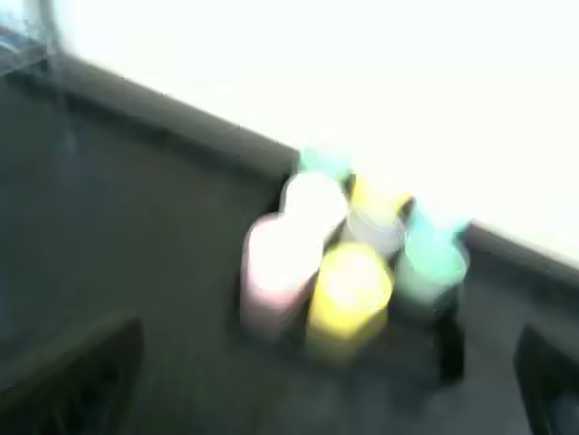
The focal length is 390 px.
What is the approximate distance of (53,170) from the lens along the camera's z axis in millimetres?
544

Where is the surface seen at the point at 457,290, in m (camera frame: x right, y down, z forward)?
(0.209, 0.090, 0.472)

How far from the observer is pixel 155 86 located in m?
0.634

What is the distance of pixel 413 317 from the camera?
495 mm

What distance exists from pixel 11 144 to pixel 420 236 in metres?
0.576

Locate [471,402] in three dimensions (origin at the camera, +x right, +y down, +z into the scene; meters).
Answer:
(0.205, 0.208, 0.427)

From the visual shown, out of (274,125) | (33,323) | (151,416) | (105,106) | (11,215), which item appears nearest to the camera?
(151,416)

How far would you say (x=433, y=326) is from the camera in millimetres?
479

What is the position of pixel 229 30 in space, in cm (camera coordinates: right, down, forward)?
(-7.8, -24.7, 52.1)

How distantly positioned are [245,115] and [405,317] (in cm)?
36.4

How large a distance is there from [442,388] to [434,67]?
0.369 m

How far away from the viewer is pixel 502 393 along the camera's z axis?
0.443 m

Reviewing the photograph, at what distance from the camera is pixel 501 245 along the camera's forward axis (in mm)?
555

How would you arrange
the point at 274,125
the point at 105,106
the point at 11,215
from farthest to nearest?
the point at 105,106
the point at 274,125
the point at 11,215

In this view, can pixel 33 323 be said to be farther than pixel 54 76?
No

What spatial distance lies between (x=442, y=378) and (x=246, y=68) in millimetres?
465

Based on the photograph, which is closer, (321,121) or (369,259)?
(369,259)

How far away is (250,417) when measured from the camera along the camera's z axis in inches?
14.39

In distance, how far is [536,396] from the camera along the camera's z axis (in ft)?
0.279

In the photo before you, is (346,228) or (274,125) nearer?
(346,228)

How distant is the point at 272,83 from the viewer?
53.6 centimetres

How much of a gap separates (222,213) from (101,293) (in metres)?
0.191

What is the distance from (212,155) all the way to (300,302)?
0.986 ft
